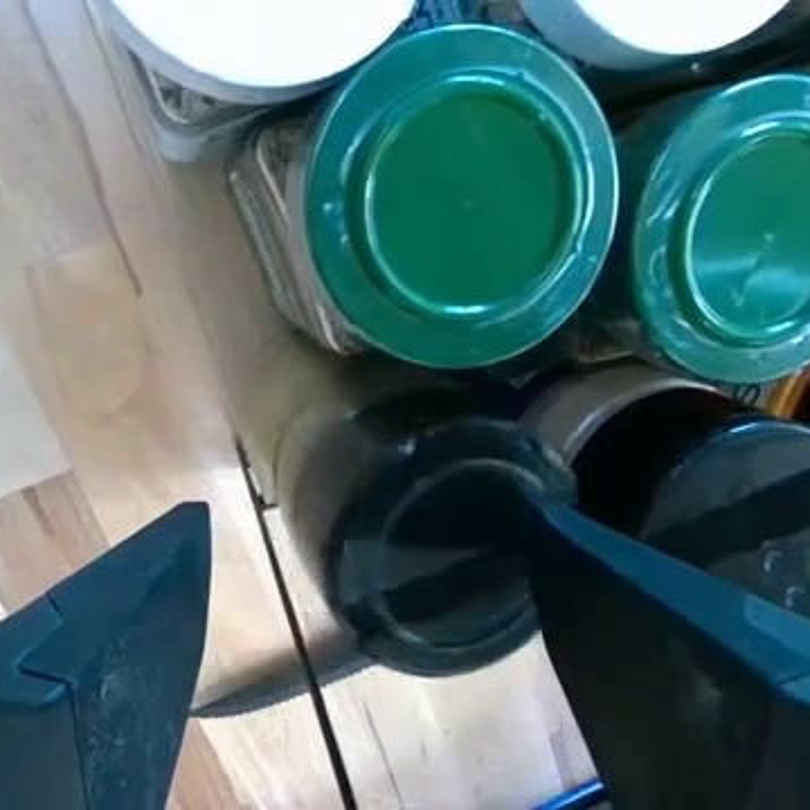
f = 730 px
the dark-lidded jar at [446, 561] lateral offset: right 0.011 m
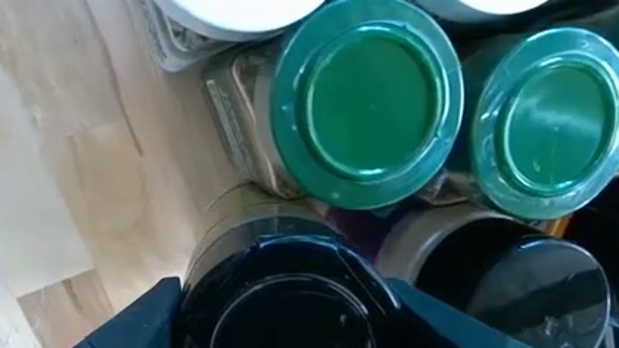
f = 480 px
the black-lidded jar at [285, 347] lateral offset: left 0.002 m
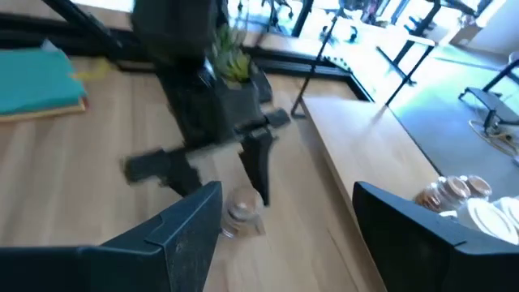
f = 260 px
the jar at [242, 208] lateral offset: left 0.036 m
